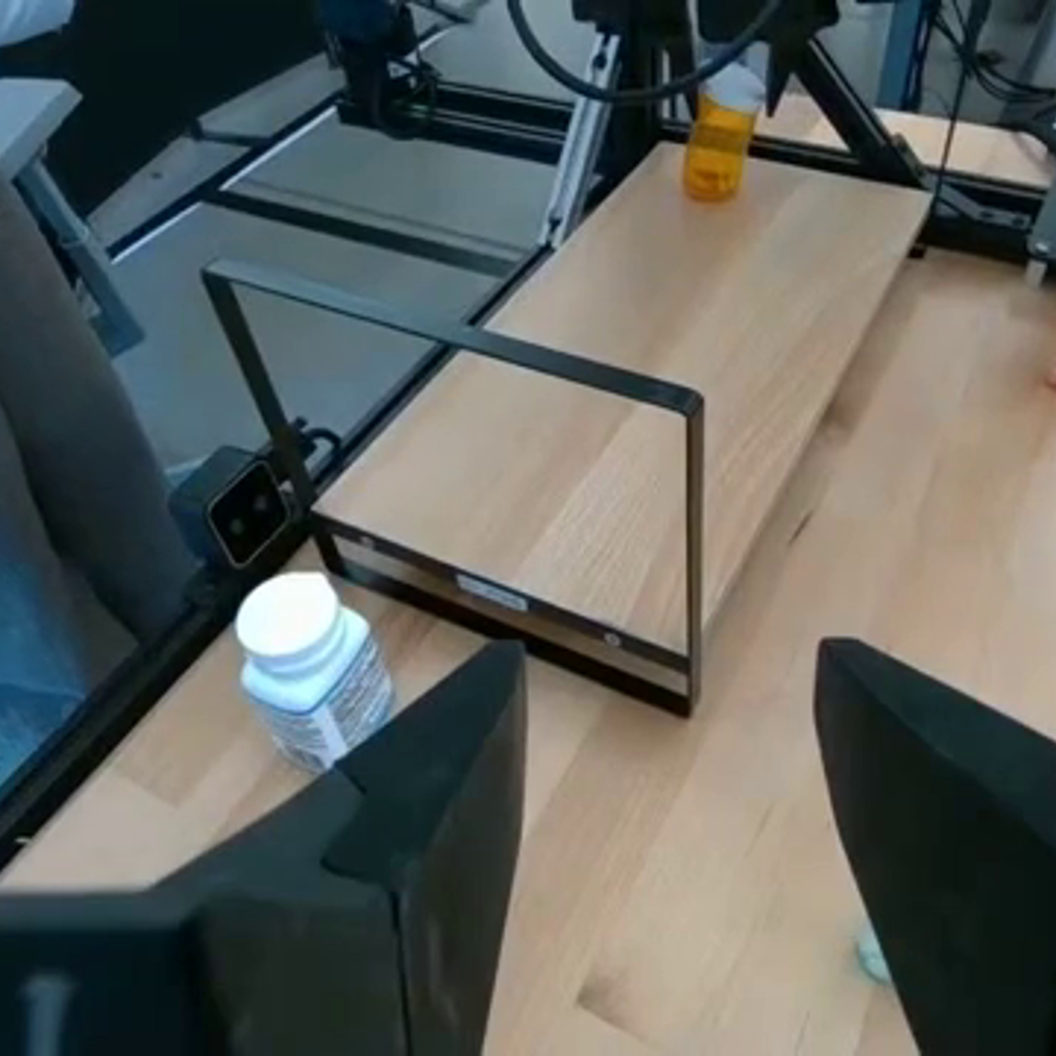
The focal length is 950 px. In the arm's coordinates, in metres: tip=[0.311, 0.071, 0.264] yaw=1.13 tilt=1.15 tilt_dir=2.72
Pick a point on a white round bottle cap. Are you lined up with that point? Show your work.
White round bottle cap: pixel (291, 605)
Going straight down, the gripper lands: below the picture
Offset right in the picture ≈ -0.139 m
Offset up in the picture ≈ 0.173 m
Picture right, in the arm's axes = (cos(yaw), sin(yaw)) = (cos(1.13), sin(1.13)) = (0.427, 0.904)
Picture up, in the arm's axes = (-sin(yaw), cos(yaw)) = (-0.904, 0.427)
Move = offset right · picture right + offset up · picture up = -0.139 · (0.427, 0.904) + 0.173 · (-0.904, 0.427) = (-0.216, -0.052) m
New position = tip + move = (0.311, 0.071) + (-0.216, -0.052) = (0.095, 0.019) m
Length of the move = √((-0.216)² + (-0.052)²) = 0.222 m
Lined up (within 0.02 m)? 0.222 ≥ 0.02, so no
